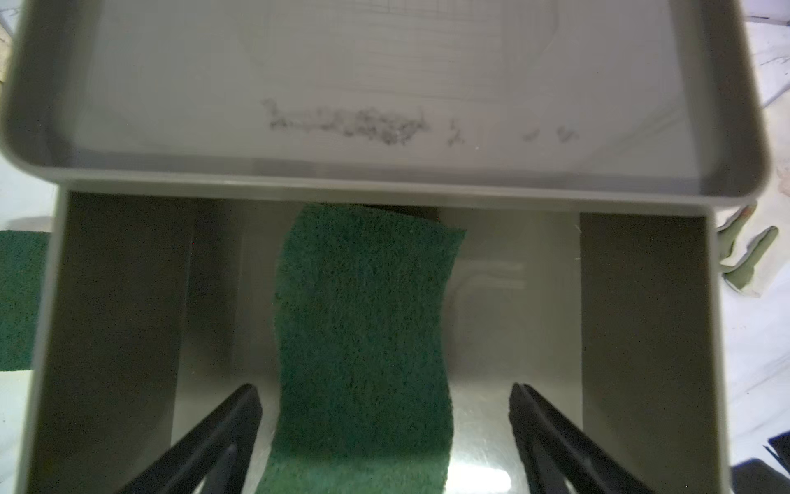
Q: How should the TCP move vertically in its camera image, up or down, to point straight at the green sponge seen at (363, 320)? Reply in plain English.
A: Shift up.
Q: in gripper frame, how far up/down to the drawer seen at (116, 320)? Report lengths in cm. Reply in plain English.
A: Go 2.5 cm up.
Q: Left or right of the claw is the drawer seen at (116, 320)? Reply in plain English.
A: Left, judging by the image.
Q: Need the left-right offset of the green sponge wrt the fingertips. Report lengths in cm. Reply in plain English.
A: My estimate is 1.0 cm to the left.
